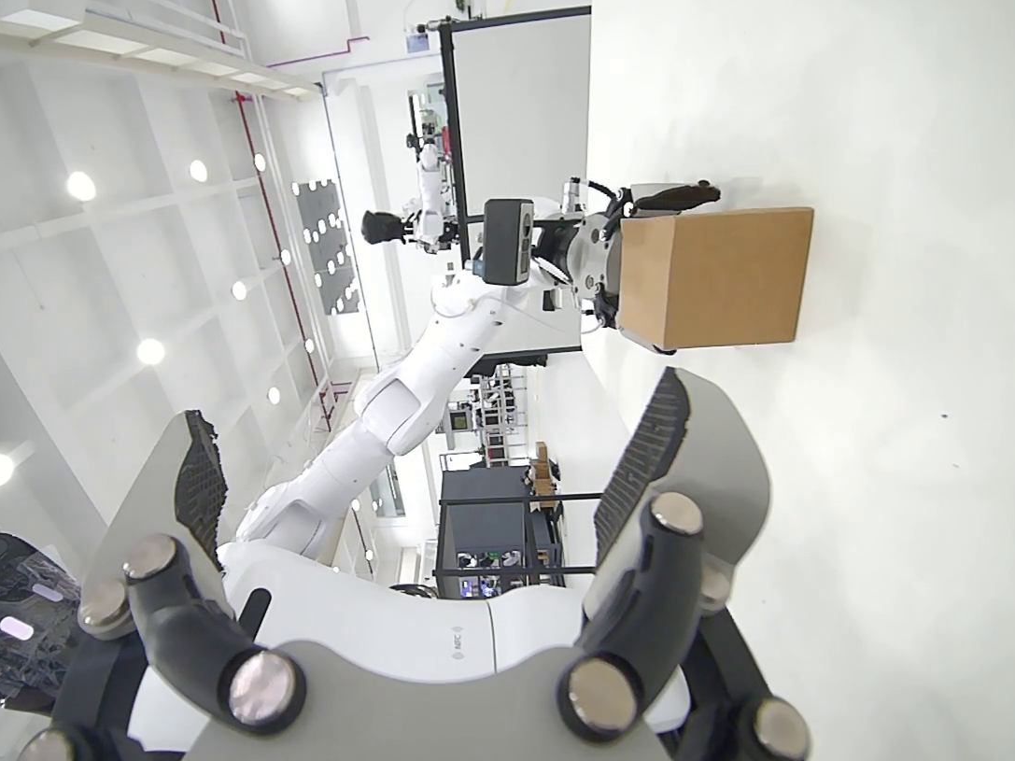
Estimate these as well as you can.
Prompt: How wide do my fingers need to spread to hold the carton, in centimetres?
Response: About 11.3 cm

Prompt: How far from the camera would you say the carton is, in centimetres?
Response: About 26.5 cm

